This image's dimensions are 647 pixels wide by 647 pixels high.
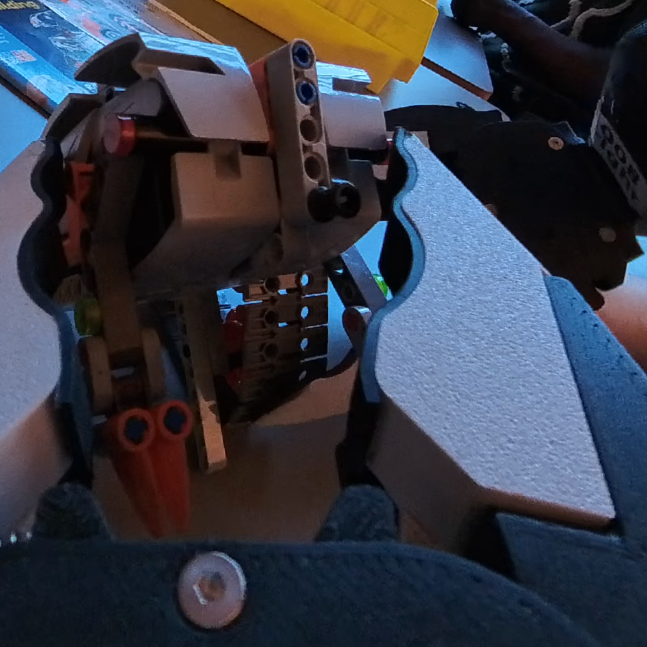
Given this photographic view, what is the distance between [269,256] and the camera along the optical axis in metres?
0.13

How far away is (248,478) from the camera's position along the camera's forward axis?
9.34 inches

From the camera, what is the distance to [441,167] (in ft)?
0.39

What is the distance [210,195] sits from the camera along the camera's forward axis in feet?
0.37

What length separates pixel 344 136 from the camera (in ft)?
0.43

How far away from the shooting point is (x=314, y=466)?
0.845 ft

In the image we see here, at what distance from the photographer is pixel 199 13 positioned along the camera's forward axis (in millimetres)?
497

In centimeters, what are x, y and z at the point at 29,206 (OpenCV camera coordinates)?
(-5.4, -2.1, 9.6)

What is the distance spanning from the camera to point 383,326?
0.279 ft

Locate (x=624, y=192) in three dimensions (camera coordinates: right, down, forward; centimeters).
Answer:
(11.0, -5.2, 23.0)

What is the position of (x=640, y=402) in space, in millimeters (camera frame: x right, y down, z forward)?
(37, 8, 81)

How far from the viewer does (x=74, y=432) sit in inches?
2.99
